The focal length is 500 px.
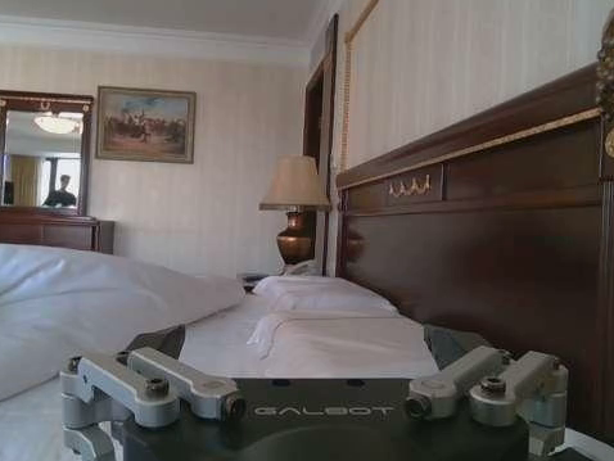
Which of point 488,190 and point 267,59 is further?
point 267,59

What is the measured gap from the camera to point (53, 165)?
3921 millimetres

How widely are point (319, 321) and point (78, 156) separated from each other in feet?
11.14

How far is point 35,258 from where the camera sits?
107.9 cm

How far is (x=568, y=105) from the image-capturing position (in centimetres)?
88.8

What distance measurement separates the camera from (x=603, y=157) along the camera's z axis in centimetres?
77.0

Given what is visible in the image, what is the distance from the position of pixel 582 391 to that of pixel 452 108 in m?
0.85

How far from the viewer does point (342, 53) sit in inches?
114.98

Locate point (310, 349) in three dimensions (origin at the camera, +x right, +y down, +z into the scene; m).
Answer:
(0.006, 0.232, 0.986)

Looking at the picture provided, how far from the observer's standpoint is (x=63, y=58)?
3.94 m

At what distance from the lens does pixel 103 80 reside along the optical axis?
13.119ft

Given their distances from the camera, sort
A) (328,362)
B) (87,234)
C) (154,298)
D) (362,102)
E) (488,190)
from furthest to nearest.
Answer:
(87,234) > (362,102) > (154,298) > (488,190) > (328,362)

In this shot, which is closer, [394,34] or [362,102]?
[394,34]

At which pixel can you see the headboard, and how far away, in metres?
(481, 230), 1.175 metres

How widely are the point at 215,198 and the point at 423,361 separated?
3.41 m

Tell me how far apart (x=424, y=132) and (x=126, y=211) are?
3.04 metres

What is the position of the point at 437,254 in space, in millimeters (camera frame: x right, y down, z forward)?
(357, 67, 1406)

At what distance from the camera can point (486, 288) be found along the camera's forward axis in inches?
45.24
